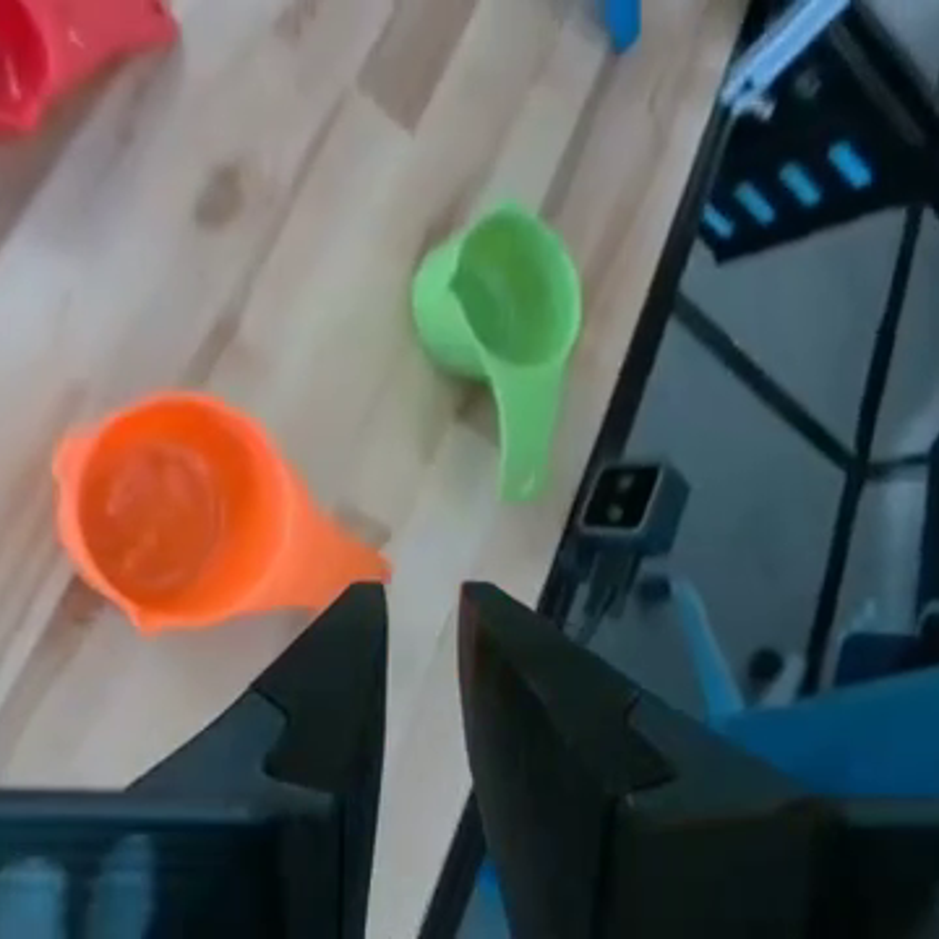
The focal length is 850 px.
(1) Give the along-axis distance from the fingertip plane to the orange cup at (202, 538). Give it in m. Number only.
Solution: 0.233
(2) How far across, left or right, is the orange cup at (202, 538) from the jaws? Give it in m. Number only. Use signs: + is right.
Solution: -0.076
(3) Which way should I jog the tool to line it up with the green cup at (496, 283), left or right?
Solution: right
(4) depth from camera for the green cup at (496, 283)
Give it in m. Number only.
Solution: 0.444
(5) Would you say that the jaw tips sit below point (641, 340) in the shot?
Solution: yes
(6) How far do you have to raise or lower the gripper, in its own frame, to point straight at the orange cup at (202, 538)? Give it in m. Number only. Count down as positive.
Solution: 0.092
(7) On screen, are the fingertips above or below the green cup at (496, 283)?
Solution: below
